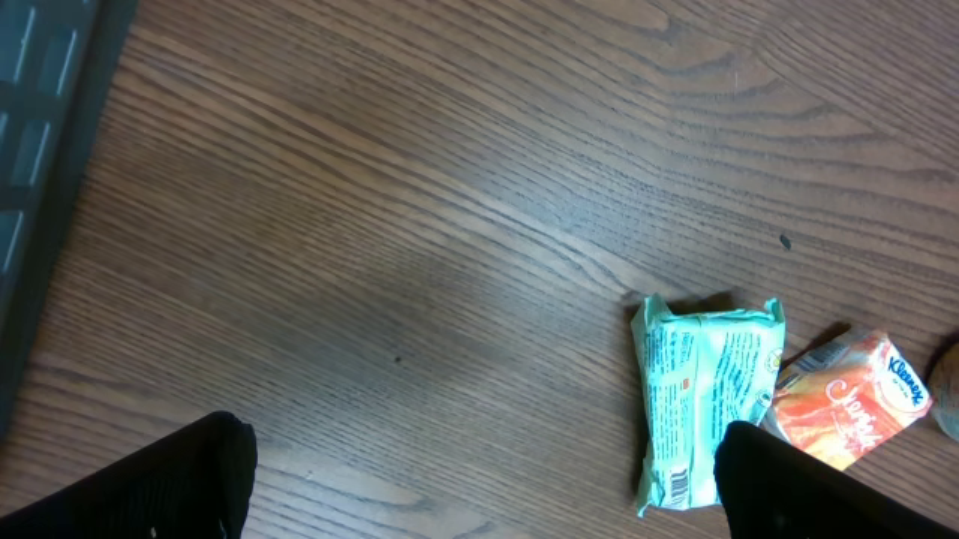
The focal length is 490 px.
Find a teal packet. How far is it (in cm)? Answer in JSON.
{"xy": [711, 352], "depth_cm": 23.8}
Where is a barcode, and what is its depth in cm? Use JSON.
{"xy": [681, 476], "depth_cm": 25.1}
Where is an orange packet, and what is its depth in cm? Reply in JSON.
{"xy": [850, 397], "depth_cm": 24.9}
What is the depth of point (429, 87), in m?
0.240
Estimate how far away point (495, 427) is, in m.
0.264
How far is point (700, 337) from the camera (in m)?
0.237
